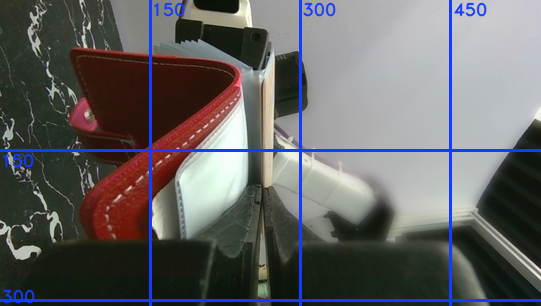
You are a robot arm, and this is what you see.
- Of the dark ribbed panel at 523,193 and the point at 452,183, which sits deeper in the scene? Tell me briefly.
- It would be the dark ribbed panel at 523,193.
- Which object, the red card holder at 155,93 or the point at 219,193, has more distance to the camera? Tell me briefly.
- I'd go with the red card holder at 155,93.
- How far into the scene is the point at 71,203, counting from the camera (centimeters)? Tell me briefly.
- Somewhere near 32.5 centimetres.
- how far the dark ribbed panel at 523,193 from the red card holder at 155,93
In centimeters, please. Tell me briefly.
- approx 293.9 centimetres
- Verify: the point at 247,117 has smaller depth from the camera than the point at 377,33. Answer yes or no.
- yes
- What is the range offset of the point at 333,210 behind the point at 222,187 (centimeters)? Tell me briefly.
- Around 31.6 centimetres, I think.
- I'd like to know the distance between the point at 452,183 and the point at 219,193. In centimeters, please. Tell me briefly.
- Looks like 92.1 centimetres.
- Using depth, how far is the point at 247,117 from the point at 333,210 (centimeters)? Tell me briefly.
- Around 33.1 centimetres.
